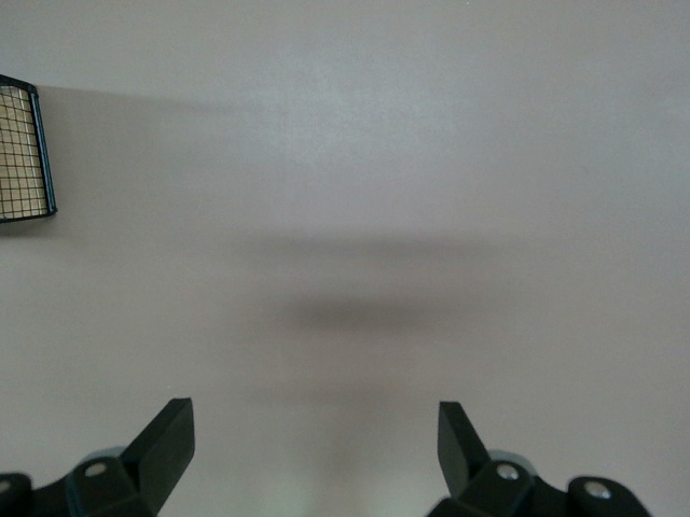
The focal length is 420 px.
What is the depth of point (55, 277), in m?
0.548
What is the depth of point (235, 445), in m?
0.594
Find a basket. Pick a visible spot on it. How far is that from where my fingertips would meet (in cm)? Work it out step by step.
Where the fingertips would meet: pixel (320, 411), depth ≈ 16.4 cm
Basket: pixel (24, 156), depth ≈ 49.2 cm
Ahead = object depth - fingertip depth = 49.2 - 16.4 = 32.8 cm
Right of the fingertips ≈ -37.4 cm
Down from the fingertips ≈ -18.3 cm
Total distance = √(ahead² + right² + down²) = √(32.8² + (-37.4)² + (-18.3)²) = 53.0 cm
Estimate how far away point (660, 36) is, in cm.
47.8
